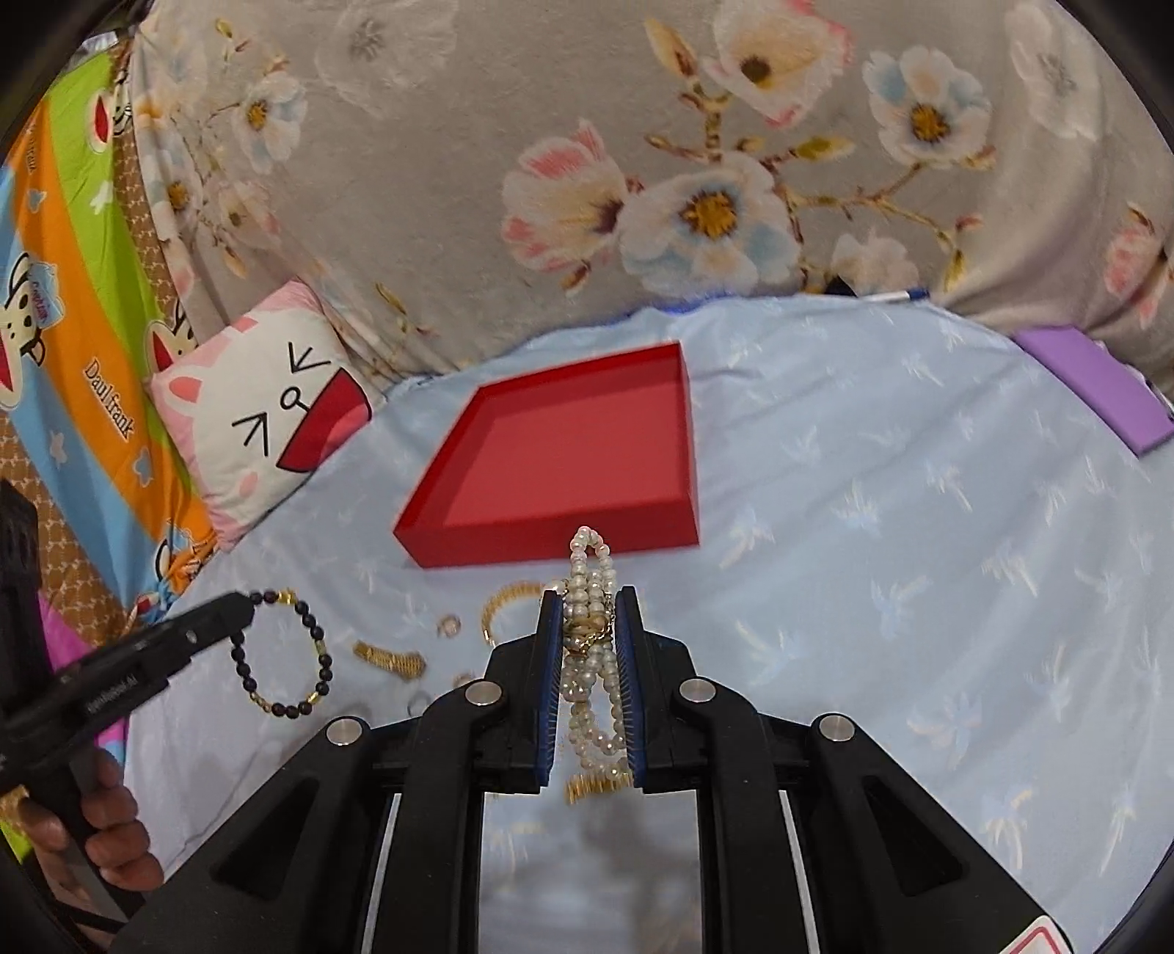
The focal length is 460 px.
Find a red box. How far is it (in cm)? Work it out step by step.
Pixel: (552, 452)
Endpoints: (424, 474), (692, 443)
Apparent span = sqrt((692 - 424)**2 + (474 - 443)**2) = 270 px
Real span ~ 25.1 cm
Depth = focal length * real span / apparent span = 460 * 25.1 / 270 = 42.8 cm
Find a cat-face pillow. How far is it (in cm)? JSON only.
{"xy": [266, 398], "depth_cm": 55.3}
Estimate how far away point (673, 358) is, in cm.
46.6
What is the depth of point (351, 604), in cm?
37.1
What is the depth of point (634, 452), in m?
0.416
